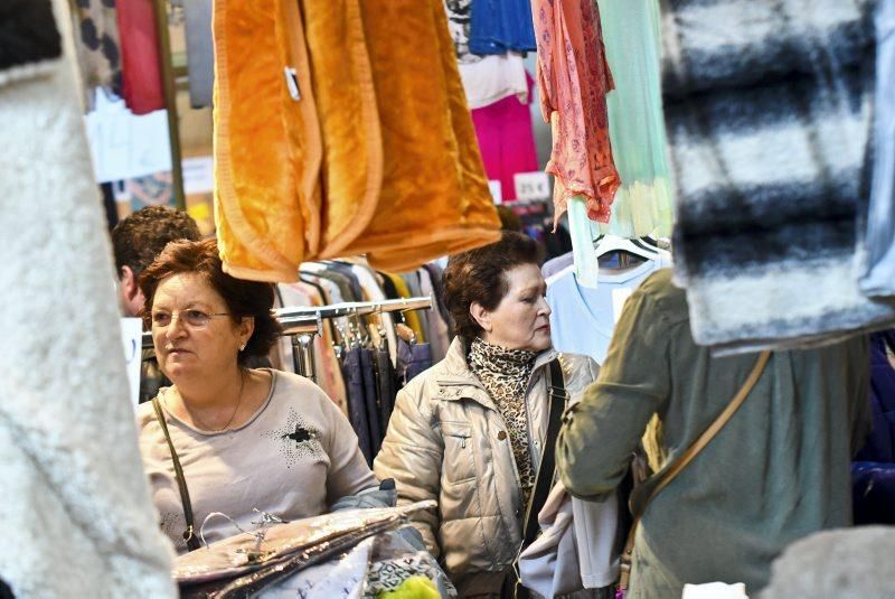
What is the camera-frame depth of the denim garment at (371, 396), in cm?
399.8
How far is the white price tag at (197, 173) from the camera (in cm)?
566.4
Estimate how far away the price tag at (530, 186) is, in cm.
645.5
